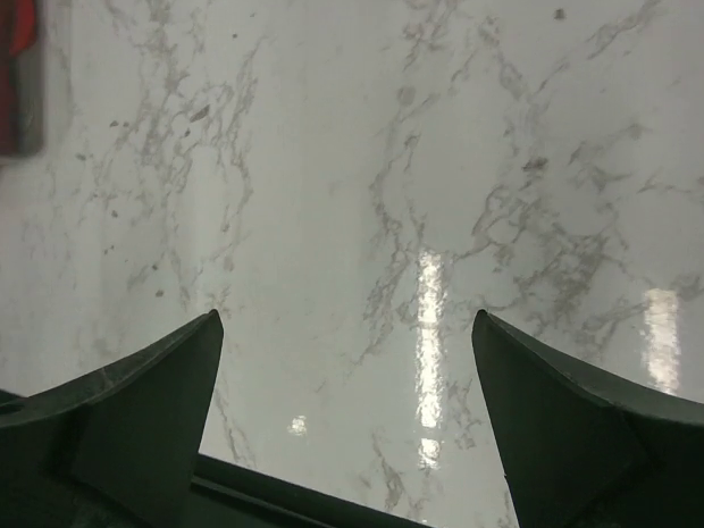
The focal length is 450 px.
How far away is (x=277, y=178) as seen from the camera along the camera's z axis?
34.4 cm

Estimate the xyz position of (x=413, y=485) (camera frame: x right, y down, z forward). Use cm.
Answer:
(4.1, 14.6, 29.1)

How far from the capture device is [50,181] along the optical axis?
50.9 cm

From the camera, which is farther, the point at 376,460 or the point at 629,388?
the point at 376,460

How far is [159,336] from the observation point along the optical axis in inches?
16.36

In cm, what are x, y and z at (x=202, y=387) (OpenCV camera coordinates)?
(-4.4, 3.6, 13.0)

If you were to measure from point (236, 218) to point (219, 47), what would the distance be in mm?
148

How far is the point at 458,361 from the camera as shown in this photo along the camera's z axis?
10.85 inches

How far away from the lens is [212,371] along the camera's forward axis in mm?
139

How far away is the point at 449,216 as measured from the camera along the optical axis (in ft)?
0.909

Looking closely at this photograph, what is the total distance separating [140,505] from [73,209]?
1.594 ft

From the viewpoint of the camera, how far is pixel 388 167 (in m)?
0.297

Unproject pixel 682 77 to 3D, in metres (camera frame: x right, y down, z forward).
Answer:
(0.164, -0.092, 0.218)

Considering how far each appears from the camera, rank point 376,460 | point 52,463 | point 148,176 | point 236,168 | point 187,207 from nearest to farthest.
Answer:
point 52,463 → point 376,460 → point 236,168 → point 187,207 → point 148,176

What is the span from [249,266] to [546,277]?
222 mm

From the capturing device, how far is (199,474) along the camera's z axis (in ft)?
1.295

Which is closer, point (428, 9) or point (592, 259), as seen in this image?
point (592, 259)

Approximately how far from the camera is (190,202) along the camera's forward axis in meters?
0.393

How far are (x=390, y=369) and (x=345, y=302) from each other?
55 millimetres

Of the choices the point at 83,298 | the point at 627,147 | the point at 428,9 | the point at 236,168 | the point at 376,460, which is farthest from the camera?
the point at 83,298

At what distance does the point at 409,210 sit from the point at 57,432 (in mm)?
246

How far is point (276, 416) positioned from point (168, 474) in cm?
25.1
